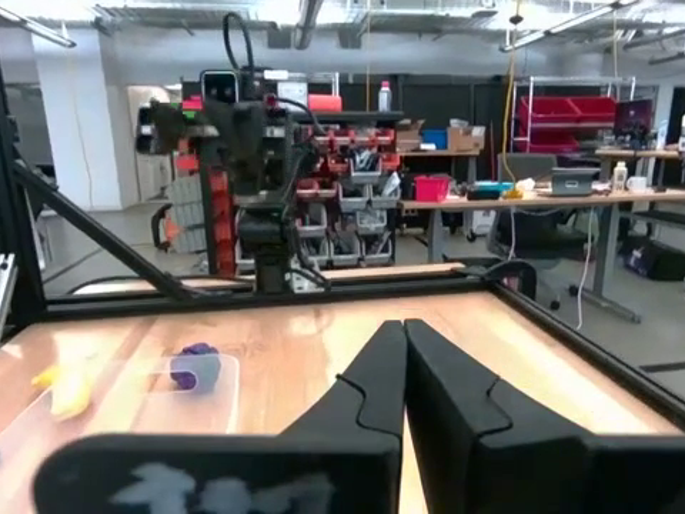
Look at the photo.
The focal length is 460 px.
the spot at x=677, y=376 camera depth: 80 inches
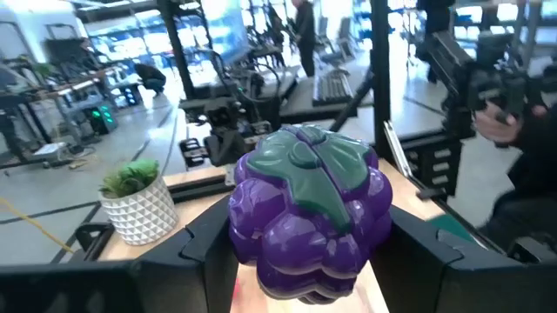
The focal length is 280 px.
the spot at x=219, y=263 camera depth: 3 inches
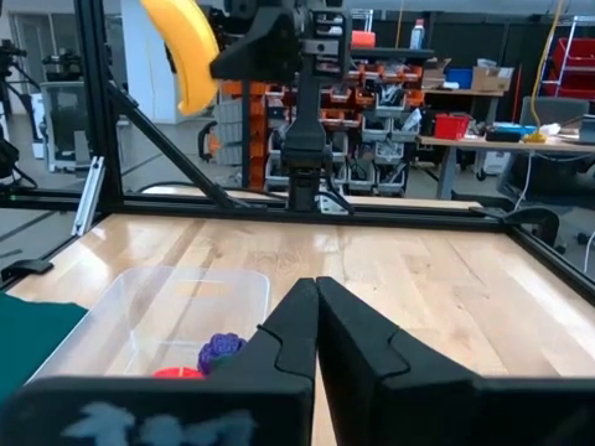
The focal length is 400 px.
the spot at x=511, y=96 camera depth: 143 inches
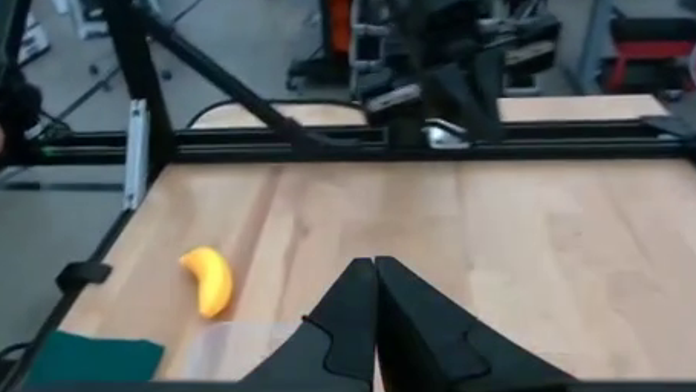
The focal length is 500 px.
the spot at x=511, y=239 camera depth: 22 inches
